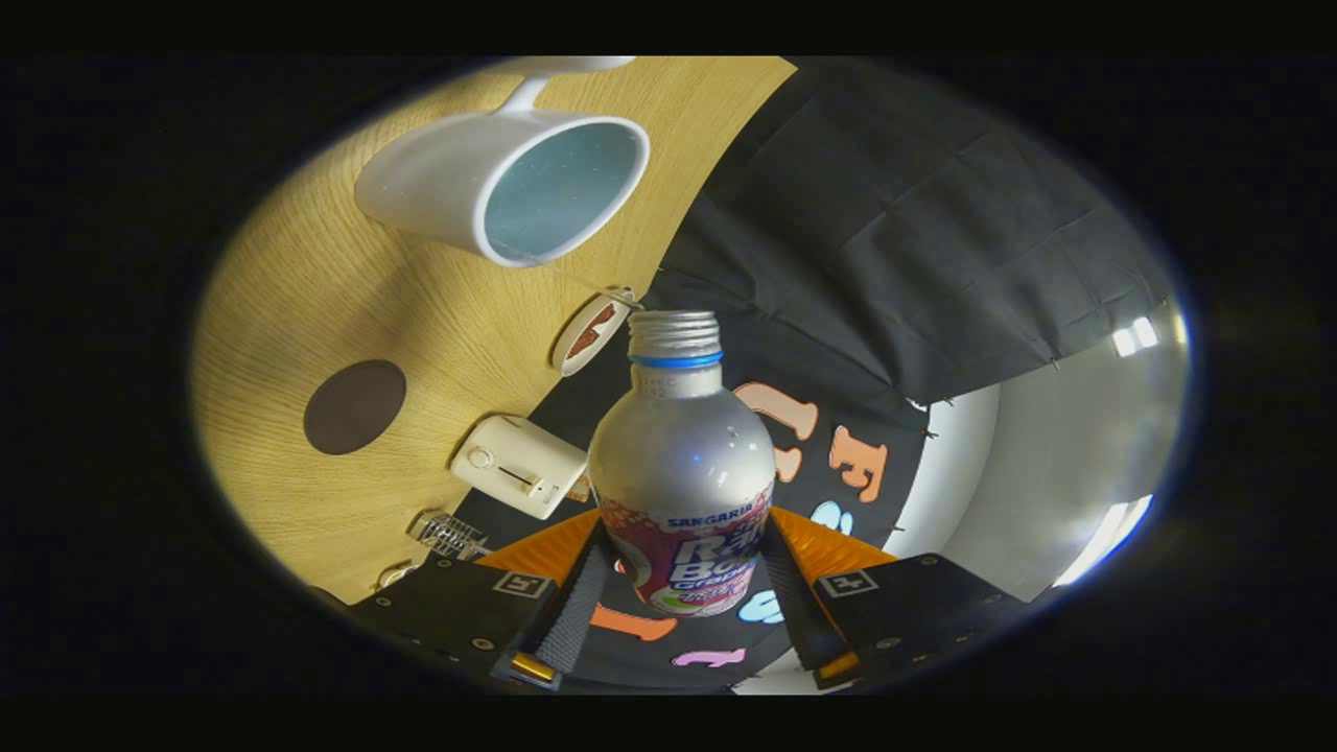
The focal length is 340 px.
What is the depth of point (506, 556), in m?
0.09
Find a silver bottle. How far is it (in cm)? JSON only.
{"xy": [680, 447], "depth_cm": 9.3}
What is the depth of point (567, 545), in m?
0.10
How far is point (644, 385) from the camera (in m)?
0.10
